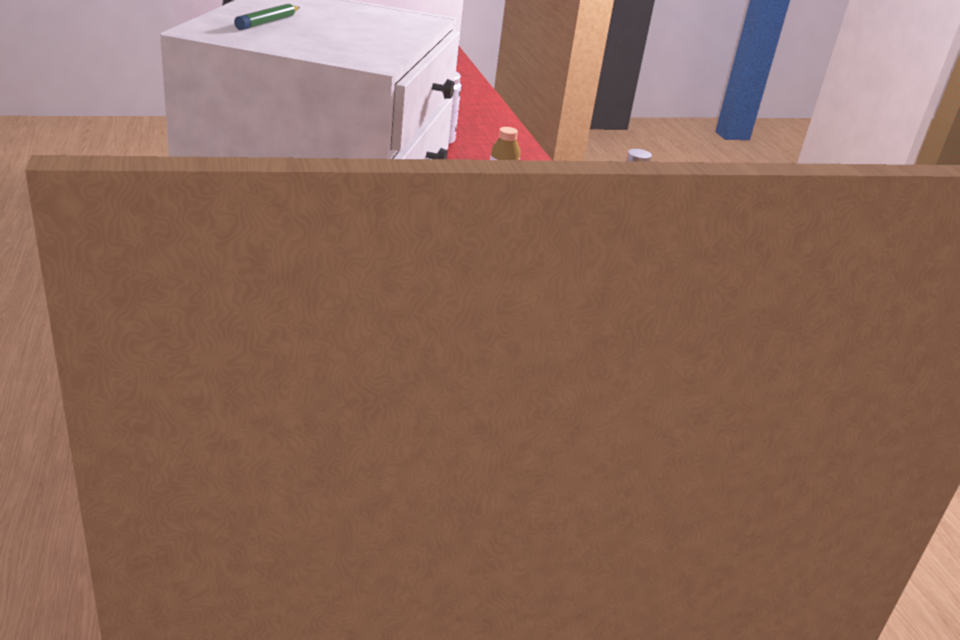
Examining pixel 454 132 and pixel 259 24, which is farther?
pixel 454 132

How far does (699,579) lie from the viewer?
78.0 cm

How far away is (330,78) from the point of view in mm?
1062

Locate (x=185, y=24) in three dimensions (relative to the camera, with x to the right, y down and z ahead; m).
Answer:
(-0.372, -0.374, 1.129)

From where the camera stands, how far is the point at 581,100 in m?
2.449

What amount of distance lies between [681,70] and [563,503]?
4.077 m

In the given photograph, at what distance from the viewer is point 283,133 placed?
111.0cm

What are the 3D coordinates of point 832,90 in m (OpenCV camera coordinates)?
(1.513, -0.985, 3.834)

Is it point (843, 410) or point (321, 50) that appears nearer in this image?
point (843, 410)

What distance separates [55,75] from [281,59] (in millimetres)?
2947

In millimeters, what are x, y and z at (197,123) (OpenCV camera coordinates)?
(-357, -248, 1128)

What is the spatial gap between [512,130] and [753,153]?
3.016 meters

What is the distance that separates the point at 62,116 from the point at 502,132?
2.794 metres

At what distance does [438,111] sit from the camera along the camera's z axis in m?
1.300

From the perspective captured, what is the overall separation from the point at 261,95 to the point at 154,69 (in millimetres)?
2866

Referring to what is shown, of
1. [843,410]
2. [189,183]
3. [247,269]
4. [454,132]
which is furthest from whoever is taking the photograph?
[454,132]

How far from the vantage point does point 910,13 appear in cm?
338.7

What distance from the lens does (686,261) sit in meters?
0.587

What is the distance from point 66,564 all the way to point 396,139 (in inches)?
45.83

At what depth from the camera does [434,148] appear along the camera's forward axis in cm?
130.7

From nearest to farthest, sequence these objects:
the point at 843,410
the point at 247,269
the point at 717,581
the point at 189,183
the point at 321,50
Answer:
the point at 189,183 → the point at 247,269 → the point at 843,410 → the point at 717,581 → the point at 321,50

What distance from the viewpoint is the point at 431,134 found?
4.156ft
